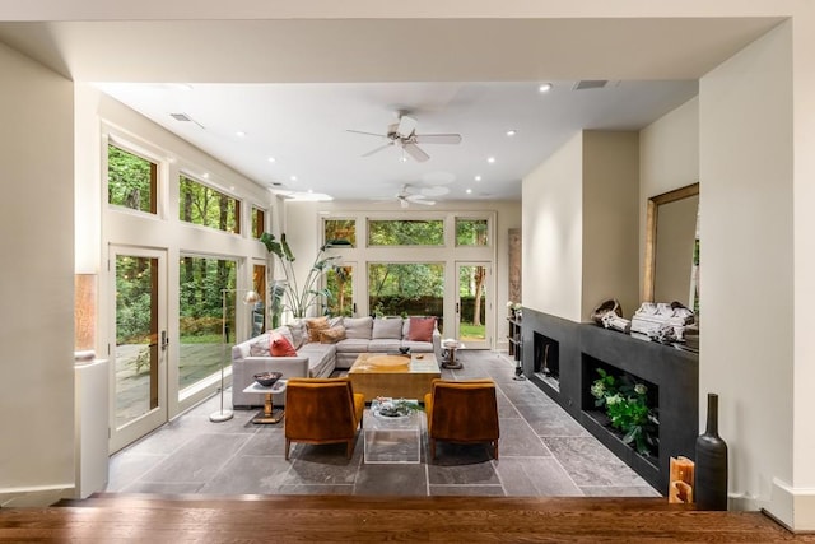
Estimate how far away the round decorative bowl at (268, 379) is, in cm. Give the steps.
Edges: (253, 377), (282, 376)
Real size ≈ 33.4 cm
Apparent size = sqrt((282 - 253)^2 + (377 - 376)^2) = 29 px
Focal length ≈ 370 px
Depth = focal length * real size / apparent size = 370 * 33.4 / 29 = 426.1 cm
